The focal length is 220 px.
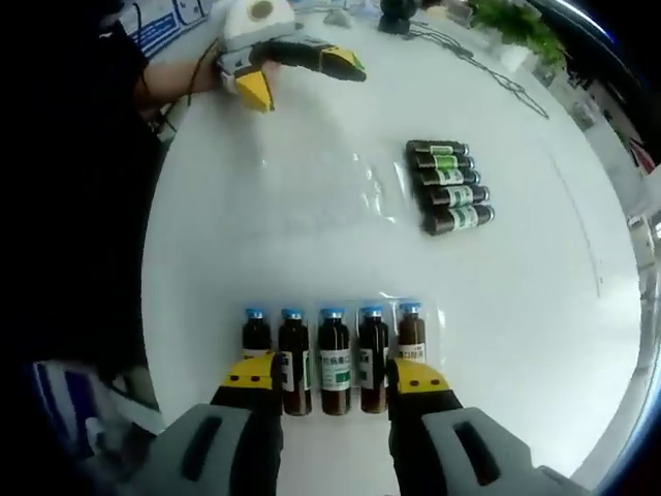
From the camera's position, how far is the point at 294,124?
0.641ft

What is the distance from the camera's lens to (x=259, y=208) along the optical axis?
16.5cm

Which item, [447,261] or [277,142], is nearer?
[447,261]

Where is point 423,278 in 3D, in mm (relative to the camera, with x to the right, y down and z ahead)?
(59, 18, 151)

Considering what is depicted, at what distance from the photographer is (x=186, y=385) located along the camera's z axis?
0.393ft

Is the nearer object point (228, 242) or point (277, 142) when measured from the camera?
point (228, 242)

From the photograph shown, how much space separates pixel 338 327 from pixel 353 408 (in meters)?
0.06

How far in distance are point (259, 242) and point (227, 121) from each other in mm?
174

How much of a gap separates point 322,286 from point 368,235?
50mm

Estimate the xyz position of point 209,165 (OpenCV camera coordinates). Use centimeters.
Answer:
(-13.6, -8.9, 18.0)

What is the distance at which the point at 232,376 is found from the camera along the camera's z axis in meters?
0.08

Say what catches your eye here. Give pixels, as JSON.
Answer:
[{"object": "clear tray", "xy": [432, 315]}, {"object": "plant", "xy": [517, 21]}]

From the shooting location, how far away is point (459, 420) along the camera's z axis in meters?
0.05

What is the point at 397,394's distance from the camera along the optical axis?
0.07m

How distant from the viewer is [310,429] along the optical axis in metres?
0.12

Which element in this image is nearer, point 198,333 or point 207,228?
point 198,333

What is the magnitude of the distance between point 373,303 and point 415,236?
2.39 inches

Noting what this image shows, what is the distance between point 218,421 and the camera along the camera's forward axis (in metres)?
0.05
